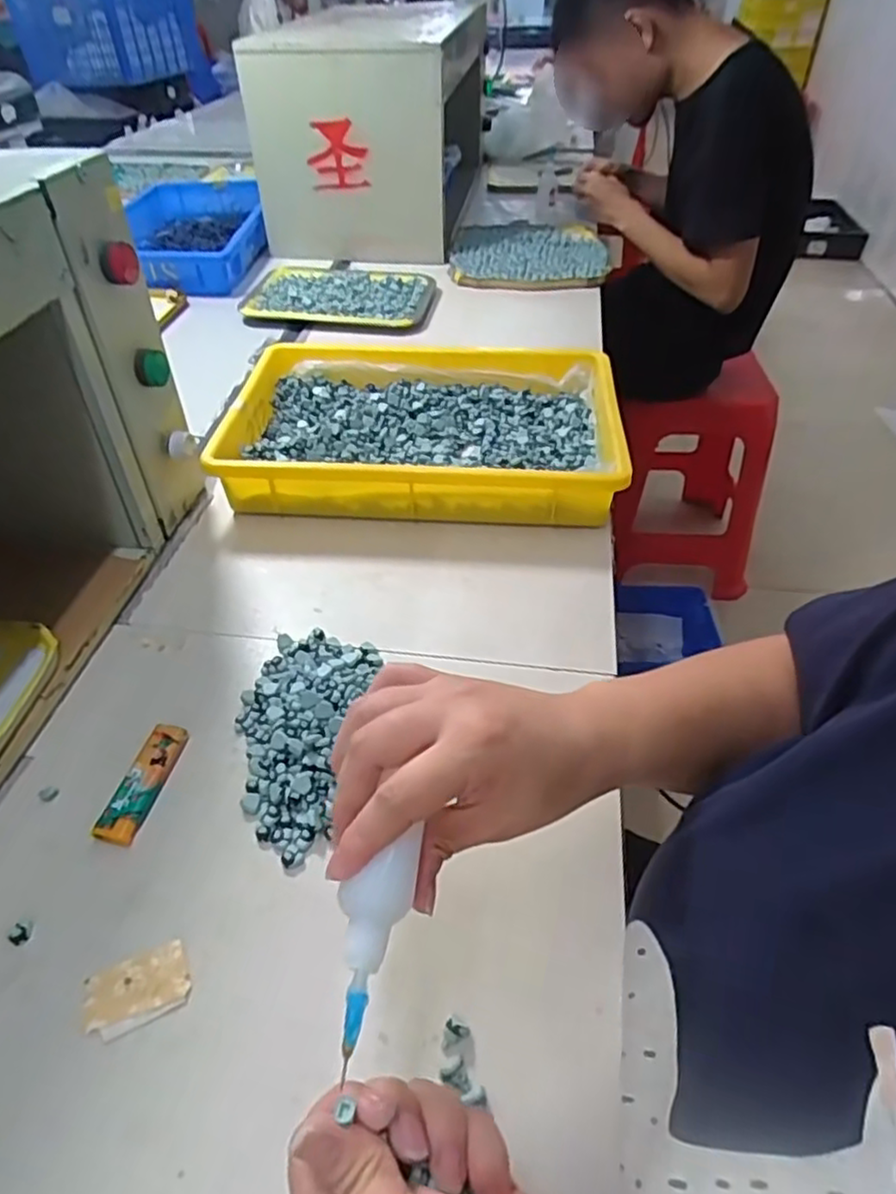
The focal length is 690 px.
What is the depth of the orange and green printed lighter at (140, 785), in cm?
42.3
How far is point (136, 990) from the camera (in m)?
0.342
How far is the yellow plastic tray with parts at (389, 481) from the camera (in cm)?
67.4
